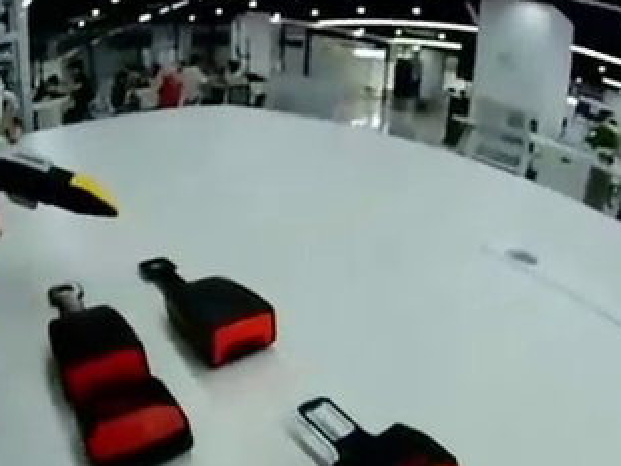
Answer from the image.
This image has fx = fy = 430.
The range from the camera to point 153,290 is 13.1 inches.
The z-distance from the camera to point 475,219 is 23.7 inches.
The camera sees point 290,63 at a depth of 234.9 inches.
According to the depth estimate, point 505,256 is 19.1 inches from the camera.
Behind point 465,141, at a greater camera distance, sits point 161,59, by 87.2 inches.
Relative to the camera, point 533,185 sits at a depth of 38.1 inches.
